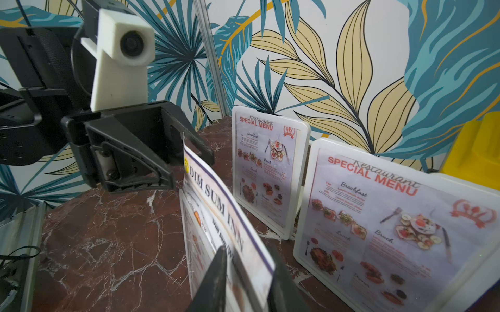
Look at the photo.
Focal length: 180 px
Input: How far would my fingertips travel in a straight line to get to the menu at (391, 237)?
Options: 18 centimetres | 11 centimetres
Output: 18 centimetres
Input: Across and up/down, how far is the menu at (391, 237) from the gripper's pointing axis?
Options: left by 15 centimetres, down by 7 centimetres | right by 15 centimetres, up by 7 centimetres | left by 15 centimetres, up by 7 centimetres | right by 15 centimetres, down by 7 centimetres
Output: right by 15 centimetres, down by 7 centimetres
